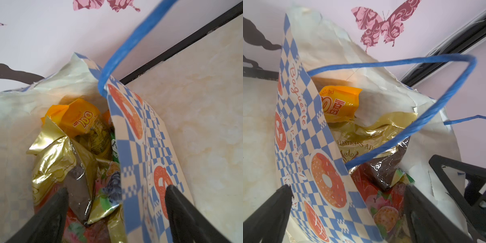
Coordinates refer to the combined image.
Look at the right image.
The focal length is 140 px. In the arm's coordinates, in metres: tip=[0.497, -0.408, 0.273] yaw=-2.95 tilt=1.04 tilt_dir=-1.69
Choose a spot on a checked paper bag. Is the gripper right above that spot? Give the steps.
Checked paper bag: pixel (318, 168)
Where the gripper would land: (334, 194)
Gap right in the picture: about -0.011 m
Gap up in the picture: about 0.019 m
Picture right, in the arm's axes = (cos(yaw), sin(yaw)) = (cos(-2.95), sin(-2.95)) = (-0.982, -0.190)
Picture up, in the arm's axes = (-sin(yaw), cos(yaw)) = (0.190, -0.982)
Move = gap right * picture right + gap up * picture up = -0.011 * (-0.982, -0.190) + 0.019 * (0.190, -0.982) = (0.014, -0.017) m
Goal = tip + move = (0.497, -0.408) + (0.014, -0.017) = (0.511, -0.425) m
Length of the move = sqrt(0.014^2 + (-0.017)^2) = 0.022 m
Lined up (within 0.02 m)? 0.022 >= 0.02, so no
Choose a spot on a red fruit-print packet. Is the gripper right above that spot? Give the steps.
Red fruit-print packet: pixel (381, 202)
Where the gripper would land: (334, 194)
Gap right in the picture: about 0.099 m
Gap up in the picture: about -0.009 m
Picture right, in the arm's axes = (cos(yaw), sin(yaw)) = (cos(-2.95), sin(-2.95)) = (-0.982, -0.190)
Picture up, in the arm's axes = (-sin(yaw), cos(yaw)) = (0.190, -0.982)
Move = gap right * picture right + gap up * picture up = 0.099 * (-0.982, -0.190) + (-0.009) * (0.190, -0.982) = (-0.099, -0.010) m
Goal = tip + move = (0.497, -0.408) + (-0.099, -0.010) = (0.398, -0.418) m
Length of the move = sqrt((-0.099)^2 + (-0.010)^2) = 0.100 m
Lined up (within 0.02 m)? 0.100 >= 0.02, so no
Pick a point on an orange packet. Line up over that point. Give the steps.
Orange packet: pixel (339, 103)
Where the gripper would land: (334, 194)
Gap right in the picture: about 0.029 m
Gap up in the picture: about 0.125 m
Picture right, in the arm's axes = (cos(yaw), sin(yaw)) = (cos(-2.95), sin(-2.95)) = (-0.982, -0.190)
Picture up, in the arm's axes = (-sin(yaw), cos(yaw)) = (0.190, -0.982)
Move = gap right * picture right + gap up * picture up = 0.029 * (-0.982, -0.190) + 0.125 * (0.190, -0.982) = (-0.005, -0.128) m
Goal = tip + move = (0.497, -0.408) + (-0.005, -0.128) = (0.492, -0.536) m
Length of the move = sqrt((-0.005)^2 + (-0.128)^2) = 0.128 m
Already lined up (within 0.02 m)? 0.128 >= 0.02, so no
